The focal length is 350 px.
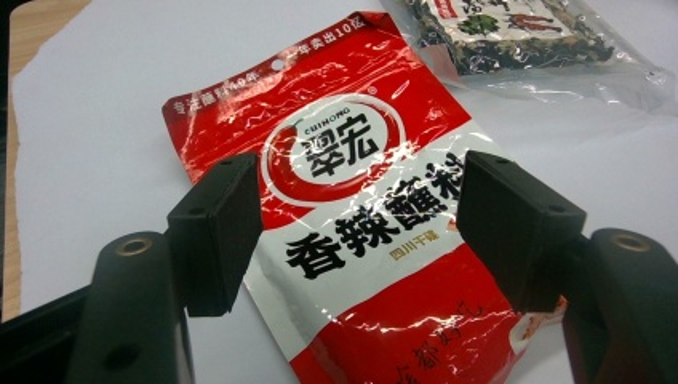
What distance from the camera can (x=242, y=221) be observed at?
9.2cm

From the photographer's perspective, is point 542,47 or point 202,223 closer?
point 202,223

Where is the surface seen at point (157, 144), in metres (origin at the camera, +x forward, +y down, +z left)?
(0.219, -0.030, 0.115)

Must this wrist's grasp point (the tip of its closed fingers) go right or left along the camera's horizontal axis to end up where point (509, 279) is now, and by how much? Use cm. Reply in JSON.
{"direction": "right", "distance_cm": 3.8}

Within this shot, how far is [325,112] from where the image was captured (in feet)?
0.67

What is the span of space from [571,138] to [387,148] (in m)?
0.12

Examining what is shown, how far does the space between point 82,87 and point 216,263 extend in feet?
0.85

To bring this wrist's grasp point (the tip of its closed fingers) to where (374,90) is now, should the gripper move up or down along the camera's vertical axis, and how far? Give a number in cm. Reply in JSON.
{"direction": "up", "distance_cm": 5.7}

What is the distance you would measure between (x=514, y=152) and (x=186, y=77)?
9.26 inches

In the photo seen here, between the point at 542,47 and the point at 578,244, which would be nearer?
the point at 578,244

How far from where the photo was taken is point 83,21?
31.0cm

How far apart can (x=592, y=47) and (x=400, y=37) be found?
0.513 feet

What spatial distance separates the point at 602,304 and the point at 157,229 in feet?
0.61

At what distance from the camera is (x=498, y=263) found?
9.0 centimetres

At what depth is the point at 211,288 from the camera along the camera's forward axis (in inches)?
3.09

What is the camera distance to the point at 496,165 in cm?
9.7

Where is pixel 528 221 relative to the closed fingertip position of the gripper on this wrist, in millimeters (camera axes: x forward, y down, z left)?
(-30, 11, -38)

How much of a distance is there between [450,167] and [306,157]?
0.08 m

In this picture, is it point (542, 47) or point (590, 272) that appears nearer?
point (590, 272)

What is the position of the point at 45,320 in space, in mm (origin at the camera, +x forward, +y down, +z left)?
(63, 24, 54)

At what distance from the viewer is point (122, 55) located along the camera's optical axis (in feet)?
0.91

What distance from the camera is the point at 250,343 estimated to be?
0.491 feet

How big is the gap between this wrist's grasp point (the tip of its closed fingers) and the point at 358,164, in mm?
87

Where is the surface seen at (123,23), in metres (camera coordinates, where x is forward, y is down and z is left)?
(0.306, -0.151, 0.191)

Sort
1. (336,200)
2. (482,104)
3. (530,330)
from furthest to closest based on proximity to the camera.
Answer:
(482,104) > (336,200) > (530,330)

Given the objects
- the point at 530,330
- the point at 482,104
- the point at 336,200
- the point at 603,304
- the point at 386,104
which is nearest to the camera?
the point at 603,304

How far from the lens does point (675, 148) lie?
21.5cm
